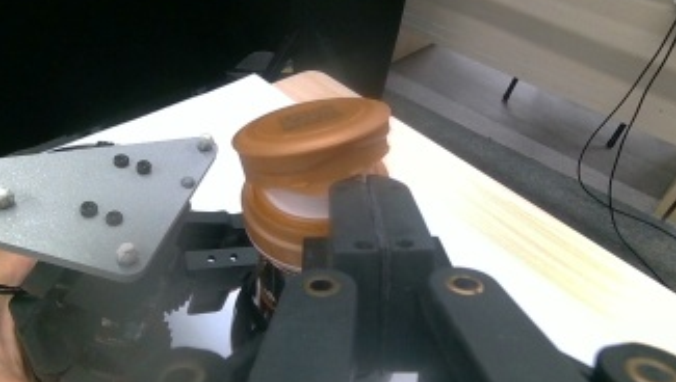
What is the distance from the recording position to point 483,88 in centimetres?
190.5

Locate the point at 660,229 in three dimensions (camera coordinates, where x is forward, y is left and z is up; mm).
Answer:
(1407, -986, -118)

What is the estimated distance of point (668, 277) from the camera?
128.4cm

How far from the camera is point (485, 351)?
0.057 meters

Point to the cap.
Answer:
(313, 146)

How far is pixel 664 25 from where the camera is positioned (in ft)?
3.759

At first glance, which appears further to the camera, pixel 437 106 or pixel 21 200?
pixel 437 106

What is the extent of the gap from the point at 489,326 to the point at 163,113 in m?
0.529

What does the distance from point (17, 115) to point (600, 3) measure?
1.433 meters

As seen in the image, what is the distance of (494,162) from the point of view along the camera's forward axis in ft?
5.202

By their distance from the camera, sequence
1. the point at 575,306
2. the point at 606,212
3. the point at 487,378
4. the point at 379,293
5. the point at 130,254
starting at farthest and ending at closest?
the point at 606,212 → the point at 575,306 → the point at 130,254 → the point at 379,293 → the point at 487,378

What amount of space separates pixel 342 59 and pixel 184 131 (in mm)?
904

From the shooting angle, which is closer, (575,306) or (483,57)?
(575,306)

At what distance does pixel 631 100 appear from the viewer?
128.9 cm

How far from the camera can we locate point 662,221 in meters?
1.414

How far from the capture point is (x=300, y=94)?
58.7 cm

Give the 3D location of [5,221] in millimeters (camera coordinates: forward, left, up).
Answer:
(104, 79, -7)

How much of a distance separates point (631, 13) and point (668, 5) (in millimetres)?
79
